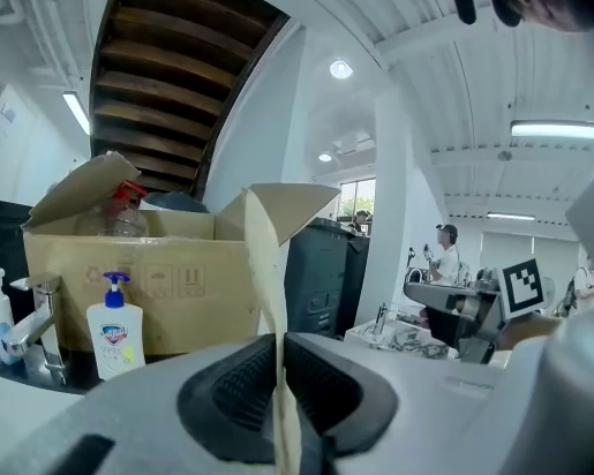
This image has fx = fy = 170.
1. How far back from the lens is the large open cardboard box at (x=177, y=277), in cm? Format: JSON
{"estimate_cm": 26.3}
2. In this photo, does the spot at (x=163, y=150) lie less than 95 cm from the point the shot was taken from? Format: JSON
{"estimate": false}
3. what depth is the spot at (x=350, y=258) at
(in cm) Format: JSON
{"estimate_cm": 144.5}
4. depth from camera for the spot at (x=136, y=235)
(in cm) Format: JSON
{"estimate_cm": 42.6}
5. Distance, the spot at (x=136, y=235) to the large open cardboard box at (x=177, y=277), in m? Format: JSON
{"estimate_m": 0.350}
